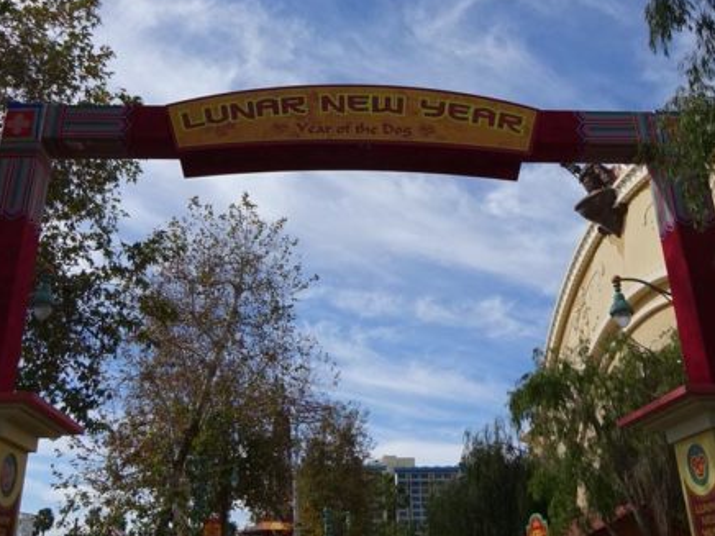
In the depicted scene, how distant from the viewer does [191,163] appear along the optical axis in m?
9.94

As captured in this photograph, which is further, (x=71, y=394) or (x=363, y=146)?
(x=71, y=394)

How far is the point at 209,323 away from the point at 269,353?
6.00 feet

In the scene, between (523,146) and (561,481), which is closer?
(523,146)

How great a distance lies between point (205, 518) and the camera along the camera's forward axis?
908 inches

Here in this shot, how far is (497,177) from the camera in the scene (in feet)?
34.0

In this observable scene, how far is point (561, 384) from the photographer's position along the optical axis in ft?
54.3

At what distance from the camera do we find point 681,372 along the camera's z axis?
52.9 ft

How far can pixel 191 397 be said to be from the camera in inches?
804

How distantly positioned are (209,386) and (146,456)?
92.5 inches

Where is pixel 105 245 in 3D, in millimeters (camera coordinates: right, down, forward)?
(-5004, -458, 15223)

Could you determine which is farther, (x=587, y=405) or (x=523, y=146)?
(x=587, y=405)

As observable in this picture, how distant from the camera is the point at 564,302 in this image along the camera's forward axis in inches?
1113

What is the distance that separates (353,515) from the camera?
4075cm

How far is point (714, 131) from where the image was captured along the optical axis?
8009 mm

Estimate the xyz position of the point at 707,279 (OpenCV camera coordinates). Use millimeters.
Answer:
(4023, 130, 8992)

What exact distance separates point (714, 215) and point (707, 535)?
3609 mm

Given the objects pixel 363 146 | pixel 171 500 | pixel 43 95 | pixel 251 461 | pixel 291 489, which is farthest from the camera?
pixel 291 489

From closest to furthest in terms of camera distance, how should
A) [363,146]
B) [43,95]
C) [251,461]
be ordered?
[363,146], [43,95], [251,461]

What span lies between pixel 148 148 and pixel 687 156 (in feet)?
21.0

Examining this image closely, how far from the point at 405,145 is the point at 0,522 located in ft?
20.5

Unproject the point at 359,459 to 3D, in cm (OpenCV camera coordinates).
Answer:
(11, 935, 3783)

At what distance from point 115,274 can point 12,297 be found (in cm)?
687
